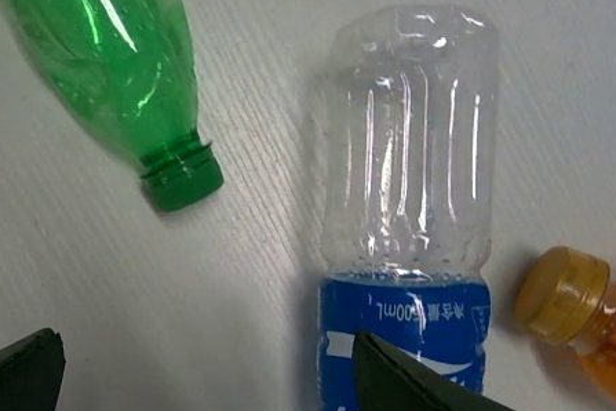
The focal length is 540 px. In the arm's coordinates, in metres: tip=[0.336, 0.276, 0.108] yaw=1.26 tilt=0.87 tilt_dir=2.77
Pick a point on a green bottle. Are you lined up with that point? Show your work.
Green bottle: at (98, 6)
Where the gripper would land if it went straight down: (199, 316)
Offset right in the picture ≈ -0.036 m
Offset up in the picture ≈ 0.110 m
Picture right, in the arm's axes = (cos(yaw), sin(yaw)) = (cos(1.26), sin(1.26)) = (0.306, 0.952)
Picture up, in the arm's axes = (-sin(yaw), cos(yaw)) = (-0.952, 0.306)
Move = offset right × picture right + offset up × picture up = -0.036 × (0.306, 0.952) + 0.110 × (-0.952, 0.306) = (-0.116, -0.001) m
Goal = tip + move = (0.336, 0.276) + (-0.116, -0.001) = (0.220, 0.275) m
Length of the move = √((-0.116)² + (-0.001)²) = 0.116 m
Lined up (within 0.02 m)? 0.116 ≥ 0.02, so no
